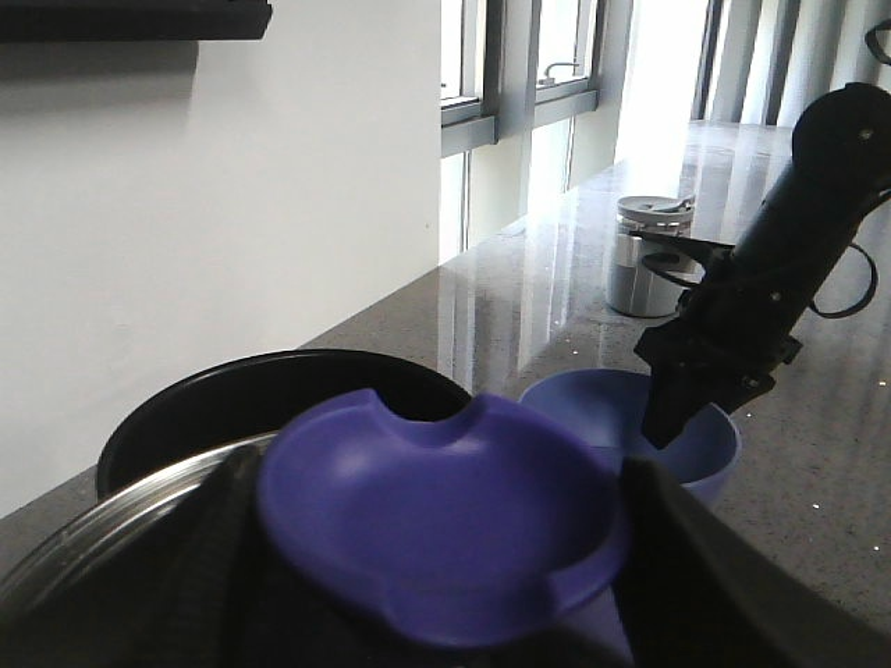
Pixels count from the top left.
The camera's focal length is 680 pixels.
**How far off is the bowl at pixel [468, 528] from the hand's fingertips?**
The gap is 0.6 in.

